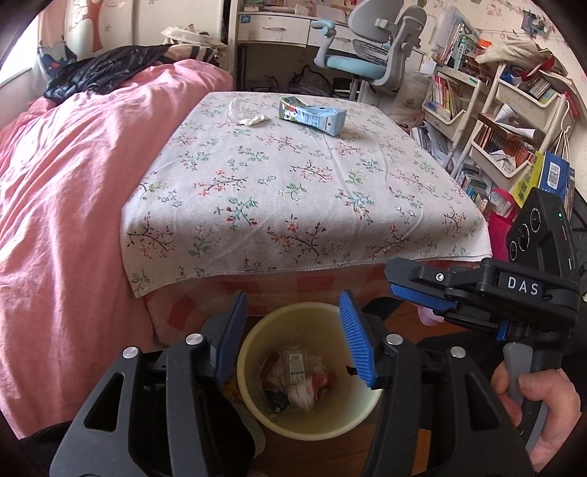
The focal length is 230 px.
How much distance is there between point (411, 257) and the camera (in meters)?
0.281

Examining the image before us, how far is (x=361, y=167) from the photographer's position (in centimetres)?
30.7

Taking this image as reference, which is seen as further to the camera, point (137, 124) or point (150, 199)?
point (137, 124)

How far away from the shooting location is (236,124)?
36.3 centimetres

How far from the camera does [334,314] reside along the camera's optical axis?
0.346m

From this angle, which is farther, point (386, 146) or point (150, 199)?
point (386, 146)

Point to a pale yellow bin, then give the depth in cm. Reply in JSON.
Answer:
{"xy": [253, 330], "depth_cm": 30.5}

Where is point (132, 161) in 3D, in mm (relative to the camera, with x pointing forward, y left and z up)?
(234, 213, 103)

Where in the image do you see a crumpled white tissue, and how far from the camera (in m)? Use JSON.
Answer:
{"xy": [247, 113], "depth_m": 0.371}

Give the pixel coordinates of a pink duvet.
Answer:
(73, 183)

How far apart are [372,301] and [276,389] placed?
12.94 inches

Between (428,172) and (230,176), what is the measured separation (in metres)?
0.326

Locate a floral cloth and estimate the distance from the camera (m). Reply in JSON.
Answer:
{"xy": [293, 183], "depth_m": 0.255}

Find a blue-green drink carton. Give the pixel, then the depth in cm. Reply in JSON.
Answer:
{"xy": [312, 115], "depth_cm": 34.9}

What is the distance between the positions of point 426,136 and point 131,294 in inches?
50.75

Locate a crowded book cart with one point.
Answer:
(495,121)

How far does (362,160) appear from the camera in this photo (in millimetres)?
322

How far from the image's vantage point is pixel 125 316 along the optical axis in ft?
0.603

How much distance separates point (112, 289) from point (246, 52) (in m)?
1.922

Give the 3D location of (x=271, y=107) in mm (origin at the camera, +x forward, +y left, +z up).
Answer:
(444, 46, 293)

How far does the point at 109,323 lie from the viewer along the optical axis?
0.502ft

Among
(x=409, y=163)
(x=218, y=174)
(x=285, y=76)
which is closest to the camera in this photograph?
(x=218, y=174)

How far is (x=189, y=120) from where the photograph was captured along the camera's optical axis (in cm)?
35.8
